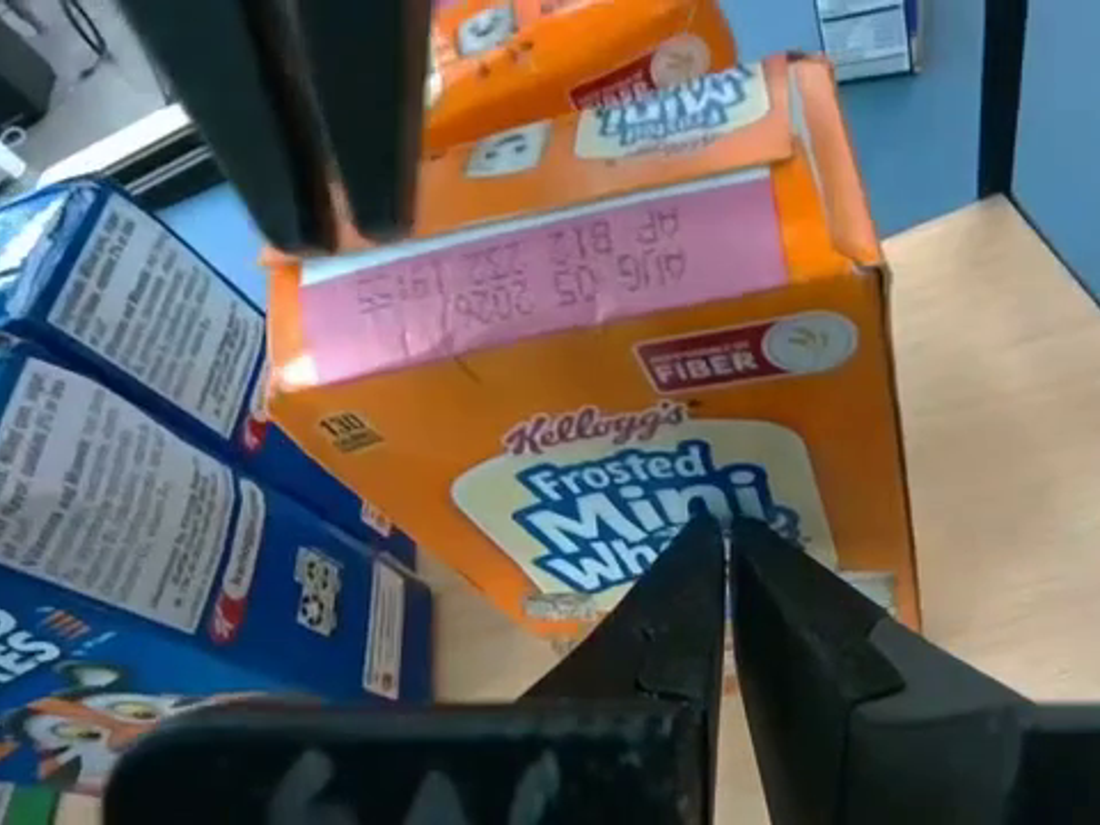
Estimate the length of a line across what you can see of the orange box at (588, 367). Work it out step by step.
Actual span: about 6.8 cm
Edges: (274, 399), (888, 338)
Span in the image = sqrt((888 - 274)^2 + (399 - 338)^2) = 617 px
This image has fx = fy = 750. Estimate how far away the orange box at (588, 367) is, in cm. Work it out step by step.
Depth = focal length * actual span / span in the image = 750 * 6.8 / 617 = 8.3 cm
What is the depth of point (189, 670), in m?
0.14
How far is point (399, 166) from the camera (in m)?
0.06
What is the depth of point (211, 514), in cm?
14.0
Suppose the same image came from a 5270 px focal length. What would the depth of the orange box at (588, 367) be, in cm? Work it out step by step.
Depth = focal length * actual span / span in the image = 5270 * 6.8 / 617 = 58.1 cm
